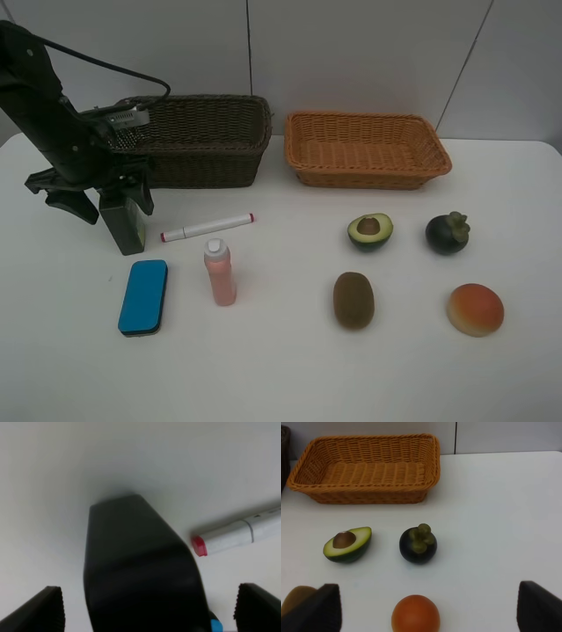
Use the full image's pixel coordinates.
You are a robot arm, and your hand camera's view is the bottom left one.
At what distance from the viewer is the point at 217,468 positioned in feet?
0.574

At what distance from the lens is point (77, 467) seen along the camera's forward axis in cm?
15.9

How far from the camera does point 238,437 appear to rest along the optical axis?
172mm

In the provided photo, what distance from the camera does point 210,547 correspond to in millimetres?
176

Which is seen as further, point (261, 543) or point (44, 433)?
point (261, 543)

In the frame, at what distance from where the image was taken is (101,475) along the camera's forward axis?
6.42 inches

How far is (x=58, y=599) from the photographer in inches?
4.24

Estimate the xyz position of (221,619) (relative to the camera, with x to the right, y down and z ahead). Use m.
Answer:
(0.062, 0.072, 0.211)

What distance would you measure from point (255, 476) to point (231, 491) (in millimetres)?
19

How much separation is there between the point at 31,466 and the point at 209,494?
112 mm

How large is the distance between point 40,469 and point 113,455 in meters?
0.043

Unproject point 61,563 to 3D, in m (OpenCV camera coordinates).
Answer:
(-0.053, 0.023, 0.174)

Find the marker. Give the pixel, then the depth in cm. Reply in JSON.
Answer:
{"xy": [237, 533], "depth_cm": 17.5}

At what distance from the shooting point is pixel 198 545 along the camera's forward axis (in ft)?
0.578

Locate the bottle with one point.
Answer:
(140,584)

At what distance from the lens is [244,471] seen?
179 millimetres

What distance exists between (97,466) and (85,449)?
11 mm

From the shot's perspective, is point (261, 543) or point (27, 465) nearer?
point (27, 465)

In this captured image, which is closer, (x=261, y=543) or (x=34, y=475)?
(x=34, y=475)
